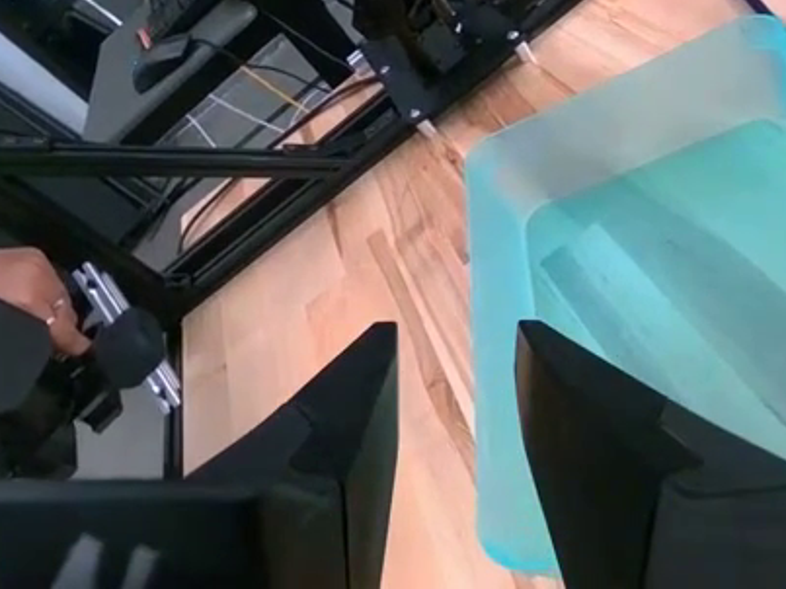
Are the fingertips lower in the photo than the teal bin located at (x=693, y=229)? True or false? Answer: true
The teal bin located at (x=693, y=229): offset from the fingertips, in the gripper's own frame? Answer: 15.5 centimetres to the right; 6.7 centimetres down; 24.5 centimetres forward
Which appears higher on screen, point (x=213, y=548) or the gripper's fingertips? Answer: the gripper's fingertips
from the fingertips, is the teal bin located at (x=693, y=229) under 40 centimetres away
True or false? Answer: true
